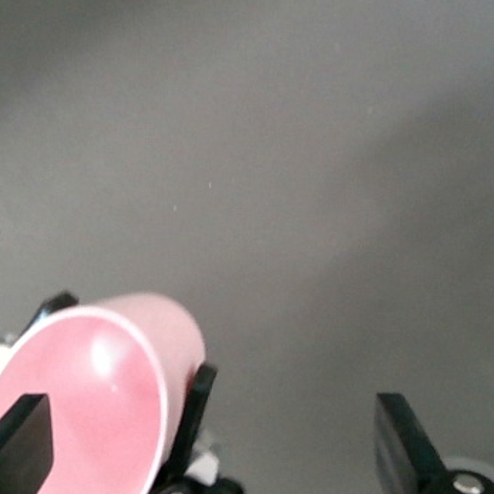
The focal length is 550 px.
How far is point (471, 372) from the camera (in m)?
0.549
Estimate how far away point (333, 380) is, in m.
0.568
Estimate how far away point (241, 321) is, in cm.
56.2
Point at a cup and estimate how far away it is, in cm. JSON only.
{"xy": [116, 362], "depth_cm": 24.8}
